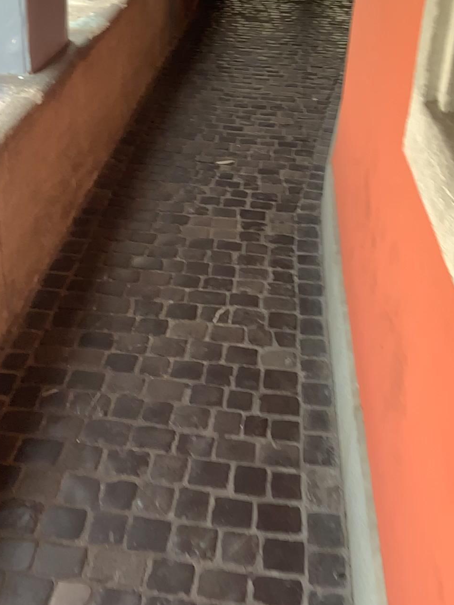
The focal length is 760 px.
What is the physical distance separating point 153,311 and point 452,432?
151 cm

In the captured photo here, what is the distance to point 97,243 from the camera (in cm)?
281

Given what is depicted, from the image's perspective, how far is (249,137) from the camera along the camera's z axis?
3.80 metres

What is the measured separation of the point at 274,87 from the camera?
14.8 feet

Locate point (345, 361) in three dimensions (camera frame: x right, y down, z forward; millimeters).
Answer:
(315, 154, 2053)

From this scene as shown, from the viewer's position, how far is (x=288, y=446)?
2.02 m

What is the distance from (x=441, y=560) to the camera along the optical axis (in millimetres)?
1063

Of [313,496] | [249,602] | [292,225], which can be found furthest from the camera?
[292,225]

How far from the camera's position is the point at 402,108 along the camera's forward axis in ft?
5.67

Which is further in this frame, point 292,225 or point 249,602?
point 292,225

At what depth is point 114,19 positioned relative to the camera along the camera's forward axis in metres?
3.39

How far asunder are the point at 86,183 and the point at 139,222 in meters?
0.30

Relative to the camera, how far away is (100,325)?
7.87ft

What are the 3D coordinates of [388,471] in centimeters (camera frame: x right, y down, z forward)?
(30, 31, 146)

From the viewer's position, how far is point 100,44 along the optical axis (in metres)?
3.13

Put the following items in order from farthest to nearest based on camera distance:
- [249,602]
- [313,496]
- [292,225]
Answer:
[292,225], [313,496], [249,602]

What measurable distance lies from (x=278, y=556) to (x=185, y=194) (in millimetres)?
1806

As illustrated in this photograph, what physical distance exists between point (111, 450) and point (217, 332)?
58cm

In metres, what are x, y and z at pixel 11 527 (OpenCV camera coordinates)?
(-0.49, 0.51, 1.75)

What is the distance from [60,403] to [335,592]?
0.87 metres

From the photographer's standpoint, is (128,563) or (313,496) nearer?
(128,563)

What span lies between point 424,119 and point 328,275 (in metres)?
1.25
